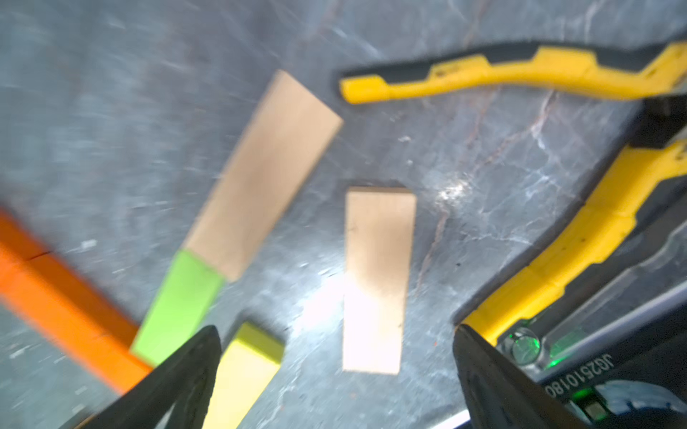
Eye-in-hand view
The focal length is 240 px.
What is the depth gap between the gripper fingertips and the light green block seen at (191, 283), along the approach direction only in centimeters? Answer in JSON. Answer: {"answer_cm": 3.2}
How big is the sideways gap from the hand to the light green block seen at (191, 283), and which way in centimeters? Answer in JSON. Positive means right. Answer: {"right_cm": -7.7}
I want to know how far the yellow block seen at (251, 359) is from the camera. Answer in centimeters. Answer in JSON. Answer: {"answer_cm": 13.3}
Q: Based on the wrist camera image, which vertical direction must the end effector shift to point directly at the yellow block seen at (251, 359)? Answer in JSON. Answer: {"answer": "down"}
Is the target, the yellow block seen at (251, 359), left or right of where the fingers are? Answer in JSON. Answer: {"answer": "left"}
